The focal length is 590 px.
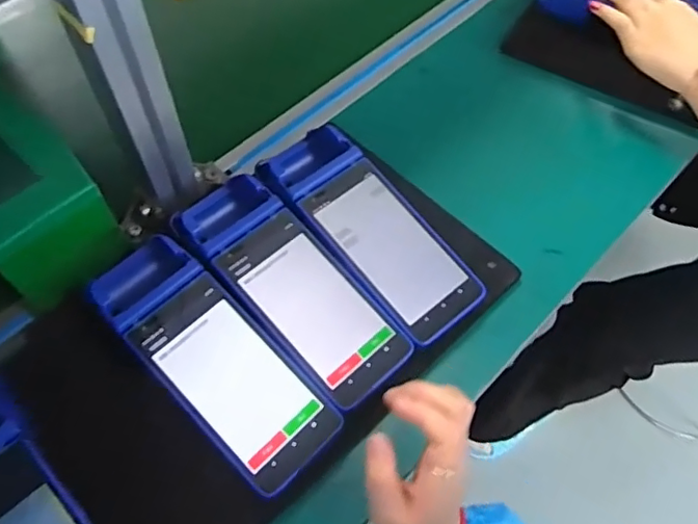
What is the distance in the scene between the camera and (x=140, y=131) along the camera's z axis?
17.46 inches

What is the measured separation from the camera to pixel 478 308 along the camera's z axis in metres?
0.502

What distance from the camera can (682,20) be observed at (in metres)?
0.575

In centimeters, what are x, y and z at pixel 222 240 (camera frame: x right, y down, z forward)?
(-10.2, -1.7, 48.0)

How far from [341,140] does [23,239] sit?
267 mm

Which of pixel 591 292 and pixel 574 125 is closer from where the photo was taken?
pixel 574 125

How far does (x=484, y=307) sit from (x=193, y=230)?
0.253m

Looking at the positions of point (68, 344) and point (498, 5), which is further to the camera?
point (498, 5)

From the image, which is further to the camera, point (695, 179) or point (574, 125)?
point (695, 179)

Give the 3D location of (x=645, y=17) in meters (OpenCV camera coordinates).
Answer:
(0.288, -0.238, 0.575)

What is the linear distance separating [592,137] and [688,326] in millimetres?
324

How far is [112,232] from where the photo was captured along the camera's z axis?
515 millimetres

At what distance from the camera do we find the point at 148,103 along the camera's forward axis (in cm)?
43.0

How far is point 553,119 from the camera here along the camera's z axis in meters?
0.643

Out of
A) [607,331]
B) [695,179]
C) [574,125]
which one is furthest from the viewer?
[695,179]

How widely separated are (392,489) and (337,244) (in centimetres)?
20.8

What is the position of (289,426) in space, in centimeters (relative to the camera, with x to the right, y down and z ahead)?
(-4.3, 11.8, 42.6)

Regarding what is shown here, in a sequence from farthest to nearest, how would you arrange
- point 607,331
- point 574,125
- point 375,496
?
1. point 607,331
2. point 574,125
3. point 375,496

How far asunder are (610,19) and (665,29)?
53 mm

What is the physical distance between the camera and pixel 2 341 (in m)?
0.488

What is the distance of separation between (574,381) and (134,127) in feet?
2.208

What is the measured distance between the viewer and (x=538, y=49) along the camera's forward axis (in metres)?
0.699

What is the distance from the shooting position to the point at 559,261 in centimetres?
54.1
